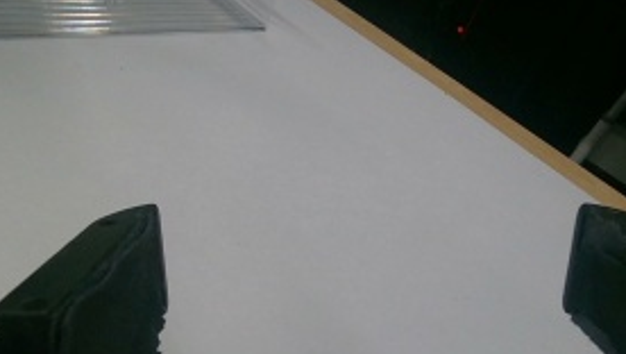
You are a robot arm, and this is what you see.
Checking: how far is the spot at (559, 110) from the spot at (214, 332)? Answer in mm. 1673 mm.
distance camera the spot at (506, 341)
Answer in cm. 24.5 cm.
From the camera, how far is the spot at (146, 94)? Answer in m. 0.311 m.
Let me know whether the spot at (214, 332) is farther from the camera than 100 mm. Yep.
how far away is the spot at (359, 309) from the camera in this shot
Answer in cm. 23.0 cm.
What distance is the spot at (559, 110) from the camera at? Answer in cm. 161.0 cm.
